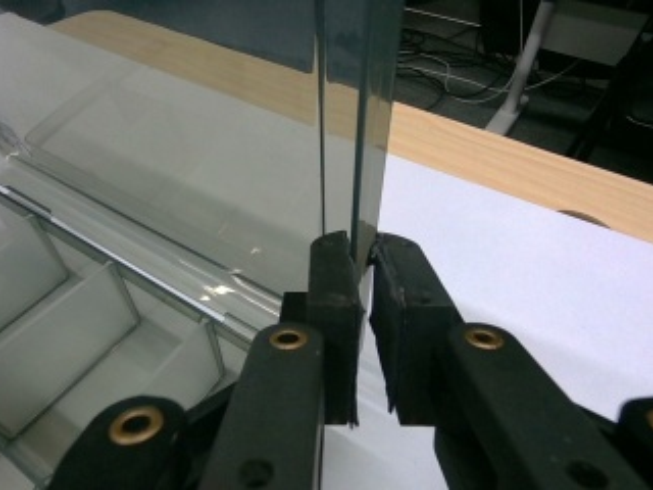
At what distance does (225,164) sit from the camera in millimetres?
117

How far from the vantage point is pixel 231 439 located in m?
0.051

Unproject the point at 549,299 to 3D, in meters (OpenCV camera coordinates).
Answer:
(0.108, 0.026, 0.214)

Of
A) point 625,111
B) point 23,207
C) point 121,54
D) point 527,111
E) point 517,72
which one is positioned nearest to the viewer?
point 121,54

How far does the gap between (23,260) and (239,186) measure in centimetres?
13.0

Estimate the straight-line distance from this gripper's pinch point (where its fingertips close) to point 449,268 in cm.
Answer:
12.5

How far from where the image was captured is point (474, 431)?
0.192 ft

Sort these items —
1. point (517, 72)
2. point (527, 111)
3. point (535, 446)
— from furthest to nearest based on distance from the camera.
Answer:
1. point (527, 111)
2. point (517, 72)
3. point (535, 446)

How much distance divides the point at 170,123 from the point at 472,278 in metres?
0.160

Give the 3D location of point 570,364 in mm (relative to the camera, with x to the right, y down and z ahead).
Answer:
(105, 51, 190)

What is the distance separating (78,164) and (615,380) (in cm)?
24.4

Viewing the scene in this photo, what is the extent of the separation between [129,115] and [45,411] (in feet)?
0.390

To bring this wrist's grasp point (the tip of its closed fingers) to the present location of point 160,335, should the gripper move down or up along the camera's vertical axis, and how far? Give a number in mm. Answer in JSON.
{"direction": "down", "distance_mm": 33}

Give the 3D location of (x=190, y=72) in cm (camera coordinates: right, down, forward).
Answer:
(-3.0, -3.8, 9.7)

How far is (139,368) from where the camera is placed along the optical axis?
0.182 metres

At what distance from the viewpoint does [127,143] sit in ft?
0.505

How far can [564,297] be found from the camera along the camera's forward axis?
0.214 metres

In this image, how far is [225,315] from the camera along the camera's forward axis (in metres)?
0.154

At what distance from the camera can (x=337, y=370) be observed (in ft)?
0.250

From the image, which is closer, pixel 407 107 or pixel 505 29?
pixel 407 107

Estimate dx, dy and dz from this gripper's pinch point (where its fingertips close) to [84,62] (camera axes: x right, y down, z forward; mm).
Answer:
(-80, -61, 18)

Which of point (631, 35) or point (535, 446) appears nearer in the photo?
point (535, 446)

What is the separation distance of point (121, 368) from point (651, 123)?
3.159 ft

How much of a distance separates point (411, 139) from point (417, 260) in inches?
10.53

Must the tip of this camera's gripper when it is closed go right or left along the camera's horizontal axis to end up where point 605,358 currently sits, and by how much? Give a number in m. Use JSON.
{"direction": "right", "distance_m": 0.113}

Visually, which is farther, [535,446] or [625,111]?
[625,111]

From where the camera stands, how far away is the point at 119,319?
18.5cm
